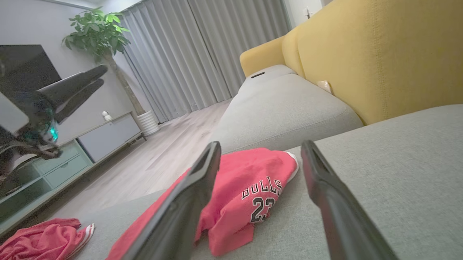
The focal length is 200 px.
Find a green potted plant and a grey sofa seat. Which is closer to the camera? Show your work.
Green potted plant: at (97, 38), depth ≈ 273.9 cm
Grey sofa seat: at (304, 114), depth ≈ 66.1 cm
Comparison: 66.1 < 273.9
Closer to the camera: grey sofa seat
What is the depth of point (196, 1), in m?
3.343
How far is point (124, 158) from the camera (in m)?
2.513
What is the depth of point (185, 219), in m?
0.068
